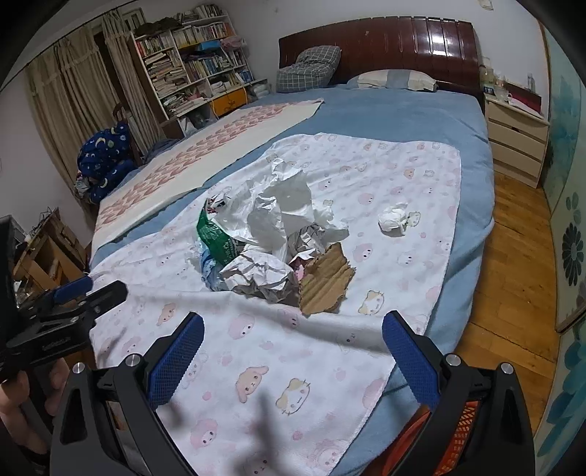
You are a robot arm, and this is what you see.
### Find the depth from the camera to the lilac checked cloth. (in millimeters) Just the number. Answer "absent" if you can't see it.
absent

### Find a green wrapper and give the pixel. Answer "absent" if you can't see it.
(x=216, y=242)

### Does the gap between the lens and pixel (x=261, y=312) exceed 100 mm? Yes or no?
yes

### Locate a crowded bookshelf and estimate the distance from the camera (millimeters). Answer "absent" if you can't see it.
(x=190, y=73), 1738 mm

